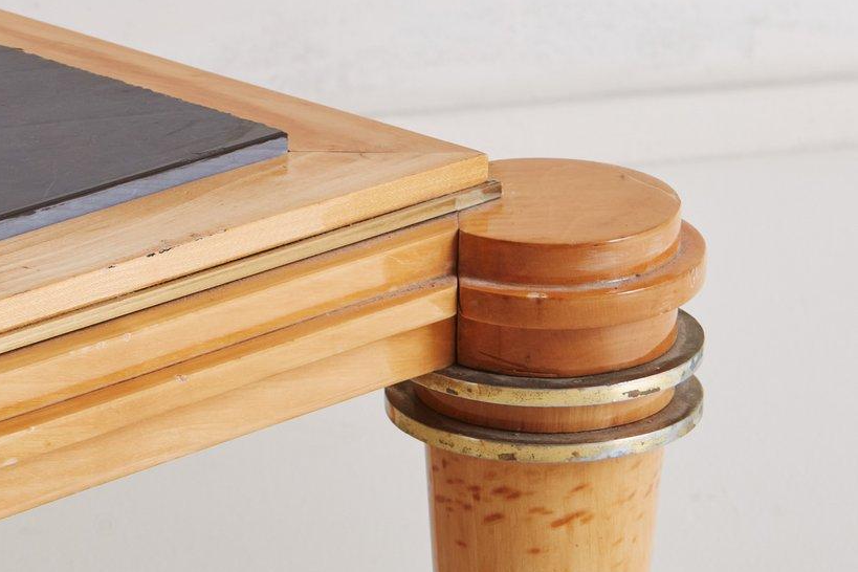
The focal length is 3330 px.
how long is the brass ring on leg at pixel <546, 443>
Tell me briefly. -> Roughly 0.109m.
